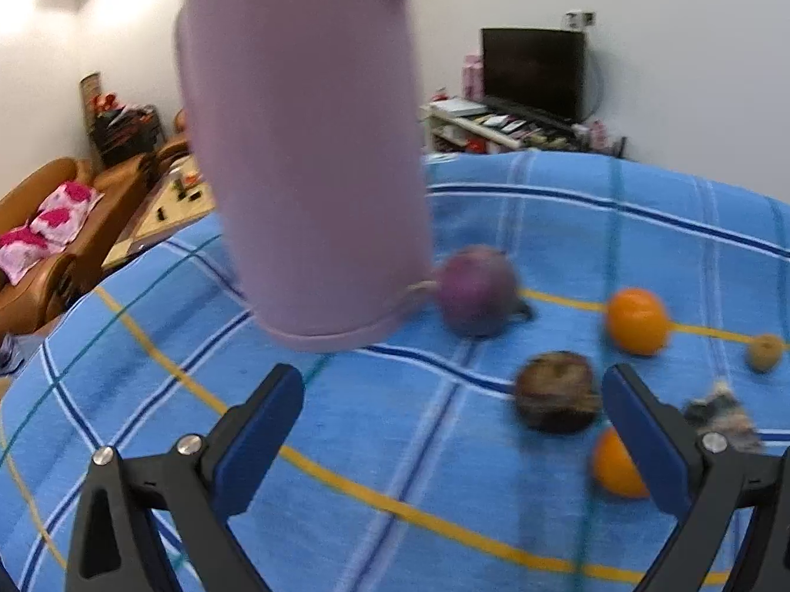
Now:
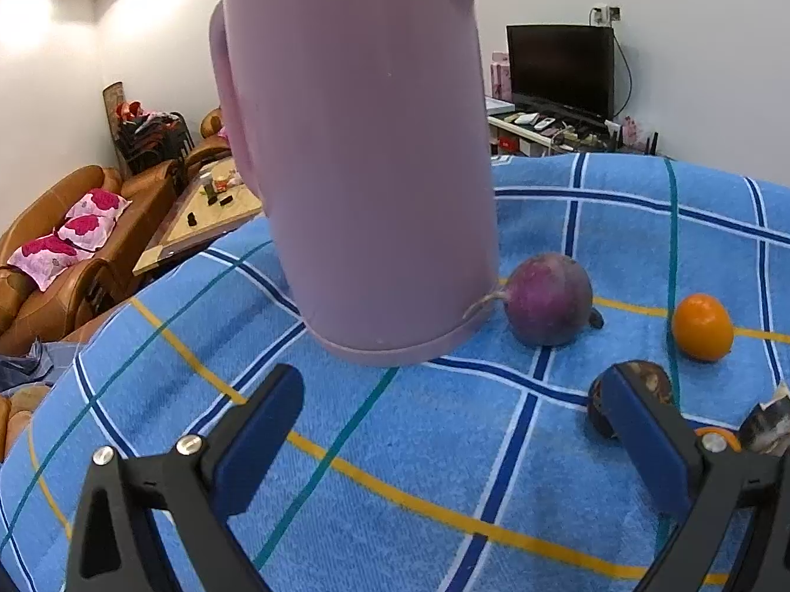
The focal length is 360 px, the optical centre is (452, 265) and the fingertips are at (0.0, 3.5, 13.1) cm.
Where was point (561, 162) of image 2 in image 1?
[507, 160]
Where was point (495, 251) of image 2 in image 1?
[429, 244]
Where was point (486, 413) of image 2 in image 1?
[409, 398]
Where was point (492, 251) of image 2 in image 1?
[424, 244]
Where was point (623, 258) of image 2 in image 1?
[562, 253]
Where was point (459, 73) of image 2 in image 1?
[390, 76]
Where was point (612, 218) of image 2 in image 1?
[553, 214]
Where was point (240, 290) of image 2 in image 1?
[193, 278]
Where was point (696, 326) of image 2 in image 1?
[628, 320]
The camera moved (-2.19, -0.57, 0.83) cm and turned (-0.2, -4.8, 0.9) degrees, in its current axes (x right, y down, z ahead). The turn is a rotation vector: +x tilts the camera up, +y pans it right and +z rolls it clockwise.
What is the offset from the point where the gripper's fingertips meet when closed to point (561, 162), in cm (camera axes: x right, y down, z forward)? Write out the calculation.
Match in image 1: (507, 160)
Lens distortion: too large to triangulate
Estimated depth ≈ 27.4 cm
Right of the camera ≈ 8.9 cm
Down from the camera ≈ -8.3 cm
From the fingertips = (right, down, depth) - fingertips = (8.9, -8.3, 27.4) - (0.0, 3.5, 13.1) = (8.9, -11.8, 14.3) cm
Would closing now pinch that exact spot? no
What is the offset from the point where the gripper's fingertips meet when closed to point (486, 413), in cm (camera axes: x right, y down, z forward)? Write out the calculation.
Match in image 1: (409, 398)
Lens distortion: too large to triangulate
Estimated depth ≈ 16.2 cm
Right of the camera ≈ 1.7 cm
Down from the camera ≈ 7.1 cm
From the fingertips = (right, down, depth) - fingertips = (1.7, 7.1, 16.2) - (0.0, 3.5, 13.1) = (1.7, 3.6, 3.1) cm
Would closing now pinch that exact spot? no
